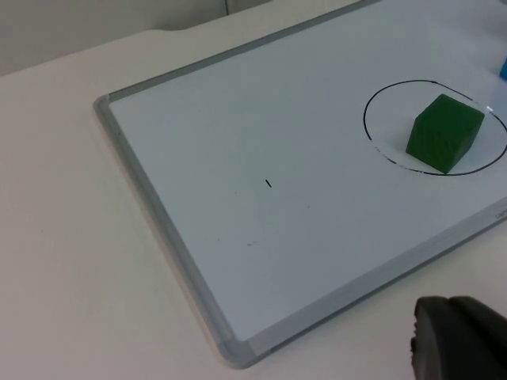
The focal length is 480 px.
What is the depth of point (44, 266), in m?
0.458
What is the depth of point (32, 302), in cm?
43.4
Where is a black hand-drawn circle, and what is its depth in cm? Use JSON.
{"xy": [380, 146], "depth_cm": 52.9}
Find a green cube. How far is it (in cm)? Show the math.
Pixel: (444, 133)
Edge pixels: (427, 164), (458, 101)
Size in the image = √((458 − 427)² + (164 − 101)²) = 70 px
Real size ≈ 6.8 cm
Distance from the camera = focal length × real size ÷ size in the image = 480 × 6.8 ÷ 70 = 46.6 cm
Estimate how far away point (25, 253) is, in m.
0.468
